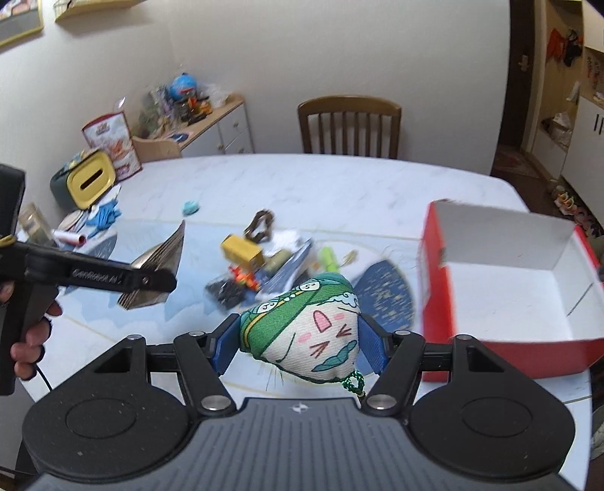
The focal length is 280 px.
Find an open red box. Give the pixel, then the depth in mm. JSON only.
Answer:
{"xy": [506, 280], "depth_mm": 361}

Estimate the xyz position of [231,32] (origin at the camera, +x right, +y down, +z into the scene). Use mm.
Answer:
(-314, -1026, 998)

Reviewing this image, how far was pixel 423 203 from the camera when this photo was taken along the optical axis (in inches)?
20.59

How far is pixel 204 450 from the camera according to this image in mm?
41

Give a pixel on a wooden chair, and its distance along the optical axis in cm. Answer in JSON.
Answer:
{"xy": [350, 104], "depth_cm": 107.3}

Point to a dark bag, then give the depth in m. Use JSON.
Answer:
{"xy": [227, 293], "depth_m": 0.381}

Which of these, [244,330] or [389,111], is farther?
[389,111]

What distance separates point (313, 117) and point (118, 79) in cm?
87.8

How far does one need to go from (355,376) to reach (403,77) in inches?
51.07

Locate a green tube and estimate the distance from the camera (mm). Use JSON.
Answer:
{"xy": [328, 259], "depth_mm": 420}

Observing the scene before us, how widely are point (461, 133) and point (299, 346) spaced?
1.413 meters

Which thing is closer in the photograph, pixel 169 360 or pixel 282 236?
pixel 169 360

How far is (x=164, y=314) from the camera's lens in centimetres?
39.2

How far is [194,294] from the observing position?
41.7 cm

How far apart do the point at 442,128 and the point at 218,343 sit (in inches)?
55.38

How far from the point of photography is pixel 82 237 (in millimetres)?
557

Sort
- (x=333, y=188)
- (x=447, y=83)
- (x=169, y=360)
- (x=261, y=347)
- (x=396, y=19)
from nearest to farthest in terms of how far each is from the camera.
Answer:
(x=169, y=360)
(x=261, y=347)
(x=333, y=188)
(x=396, y=19)
(x=447, y=83)

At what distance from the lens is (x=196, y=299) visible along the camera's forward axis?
41.0 centimetres

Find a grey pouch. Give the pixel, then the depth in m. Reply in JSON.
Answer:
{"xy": [291, 266], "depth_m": 0.359}

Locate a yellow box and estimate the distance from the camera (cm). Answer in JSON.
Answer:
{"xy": [242, 251], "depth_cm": 42.9}

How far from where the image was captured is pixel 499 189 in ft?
1.772

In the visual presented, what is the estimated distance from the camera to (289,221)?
1.707ft

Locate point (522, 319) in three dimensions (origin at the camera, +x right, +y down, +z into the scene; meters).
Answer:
(0.325, 0.097, 0.307)
